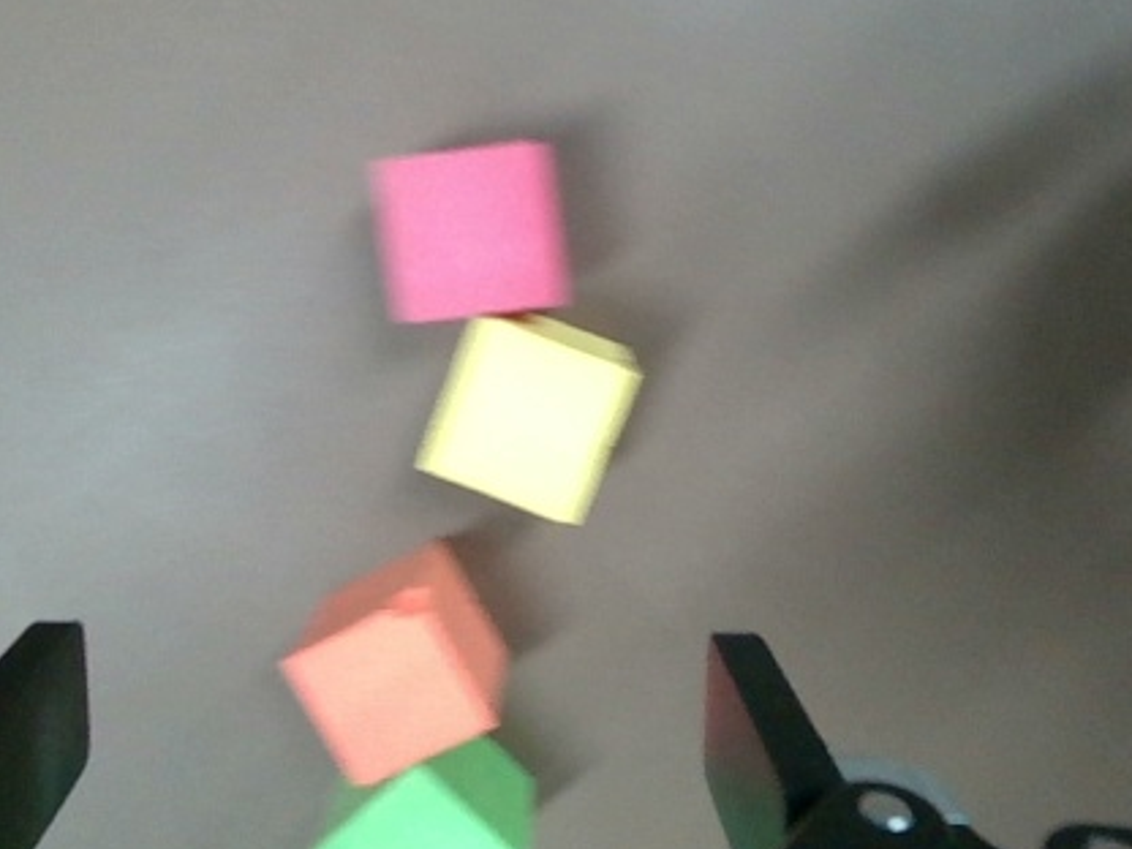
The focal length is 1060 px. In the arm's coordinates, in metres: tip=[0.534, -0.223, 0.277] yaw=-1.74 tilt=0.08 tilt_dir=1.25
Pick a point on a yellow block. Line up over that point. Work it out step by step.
Yellow block: at (540, 393)
Spot straight below the gripper: (488, 410)
Gap right in the image ≈ 0.019 m
Gap up in the image ≈ 0.006 m
Image right, in the arm's axes = (cos(yaw), sin(yaw)) = (cos(-1.74), sin(-1.74)) = (-0.168, -0.986)
Image up, in the arm's axes = (-sin(yaw), cos(yaw)) = (0.986, -0.168)
Move = gap right × image right + gap up × image up = 0.019 × (-0.168, -0.986) + 0.006 × (0.986, -0.168) = (0.003, -0.020) m
Goal = tip + move = (0.534, -0.223) + (0.003, -0.020) = (0.537, -0.243) m
Length of the move = √(0.003² + (-0.020)²) = 0.02022 m
Lined up to begin with (within 0.02 m)? 0.02022 ≥ 0.02, so no
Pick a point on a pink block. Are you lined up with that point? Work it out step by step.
Pink block: at (472, 238)
Spot straight below the gripper: (488, 410)
Gap right in the image ≈ -0.005 m
Gap up in the image ≈ 0.064 m
Image right, in the arm's axes = (cos(yaw), sin(yaw)) = (cos(-1.74), sin(-1.74)) = (-0.168, -0.986)
Image up, in the arm's axes = (-sin(yaw), cos(yaw)) = (0.986, -0.168)
Move = gap right × image right + gap up × image up = -0.005 × (-0.168, -0.986) + 0.064 × (0.986, -0.168) = (0.064, -0.006) m
Goal = tip + move = (0.534, -0.223) + (0.064, -0.006) = (0.598, -0.229) m
Length of the move = √(0.064² + (-0.006)²) = 0.064 m
Lined up (within 0.02 m)? 0.064 ≥ 0.02, so no
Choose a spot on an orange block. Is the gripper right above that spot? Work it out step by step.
Orange block: at (393, 670)
Spot straight below the gripper: (488, 410)
Gap right in the image ≈ -0.039 m
Gap up in the image ≈ -0.100 m
Image right, in the arm's axes = (cos(yaw), sin(yaw)) = (cos(-1.74), sin(-1.74)) = (-0.168, -0.986)
Image up, in the arm's axes = (-sin(yaw), cos(yaw)) = (0.986, -0.168)
Move = gap right × image right + gap up × image up = -0.039 × (-0.168, -0.986) + (-0.100) × (0.986, -0.168) = (-0.092, 0.055) m
Goal = tip + move = (0.534, -0.223) + (-0.092, 0.055) = (0.442, -0.168) m
Length of the move = √((-0.092)² + 0.055²) = 0.107 m
Lined up (within 0.02 m)? 0.107 ≥ 0.02, so no
